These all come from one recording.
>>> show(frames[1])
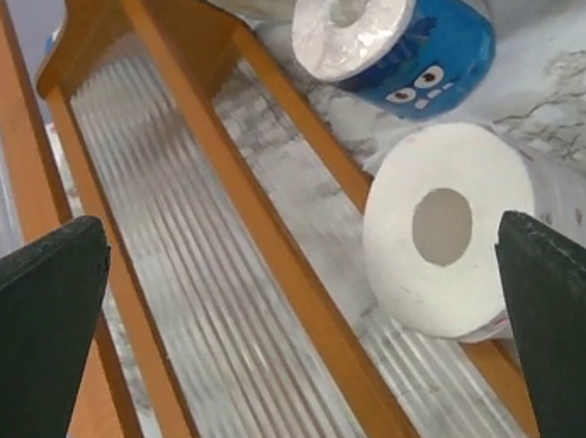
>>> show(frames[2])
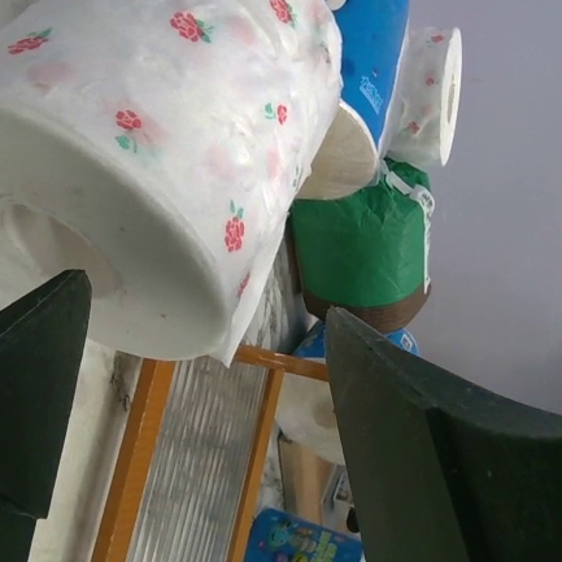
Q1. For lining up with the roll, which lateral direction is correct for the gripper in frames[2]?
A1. left

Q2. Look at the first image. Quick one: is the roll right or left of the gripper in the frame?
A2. right

